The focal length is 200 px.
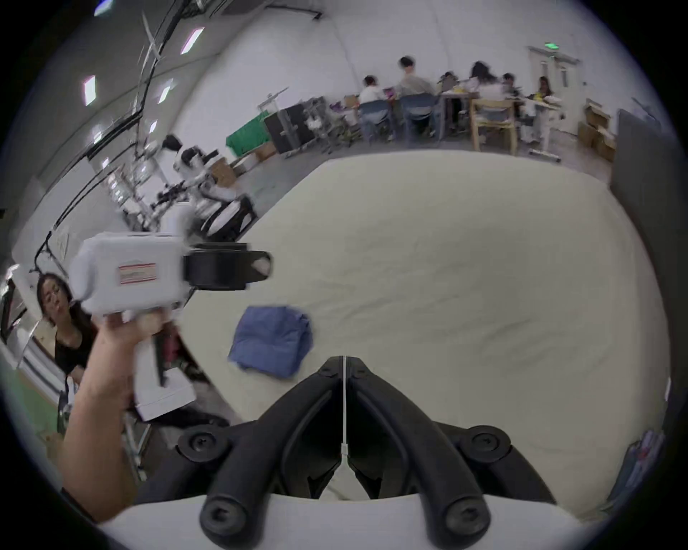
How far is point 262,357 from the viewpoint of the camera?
45.8 centimetres

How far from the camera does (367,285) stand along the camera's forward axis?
535mm

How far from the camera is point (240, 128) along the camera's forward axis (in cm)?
613.4

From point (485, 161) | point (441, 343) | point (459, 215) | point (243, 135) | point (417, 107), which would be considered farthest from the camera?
point (243, 135)

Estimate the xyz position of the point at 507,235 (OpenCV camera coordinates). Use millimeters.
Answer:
(494, -122, 478)

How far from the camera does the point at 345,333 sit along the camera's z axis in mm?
465

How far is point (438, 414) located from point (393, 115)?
3683mm

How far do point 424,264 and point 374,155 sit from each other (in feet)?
3.518

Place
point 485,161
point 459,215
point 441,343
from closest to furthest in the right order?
point 441,343, point 459,215, point 485,161

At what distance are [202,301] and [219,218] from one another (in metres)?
1.715

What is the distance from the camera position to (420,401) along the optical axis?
31.8 cm

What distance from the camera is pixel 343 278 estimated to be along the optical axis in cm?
58.2

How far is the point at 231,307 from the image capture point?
67.5 centimetres

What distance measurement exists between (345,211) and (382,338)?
0.578 m

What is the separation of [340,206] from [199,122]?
387.83 inches

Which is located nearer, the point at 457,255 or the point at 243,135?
the point at 457,255

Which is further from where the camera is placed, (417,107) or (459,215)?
(417,107)

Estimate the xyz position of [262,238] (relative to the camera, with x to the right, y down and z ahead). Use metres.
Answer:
(-0.400, -0.182, 0.937)

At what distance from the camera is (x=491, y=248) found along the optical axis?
472mm

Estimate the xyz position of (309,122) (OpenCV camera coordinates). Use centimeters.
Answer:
(-63.7, -286.3, 308.3)

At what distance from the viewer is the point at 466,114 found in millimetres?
2651

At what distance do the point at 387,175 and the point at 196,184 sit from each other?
6.693 feet

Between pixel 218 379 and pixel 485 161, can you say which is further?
pixel 485 161
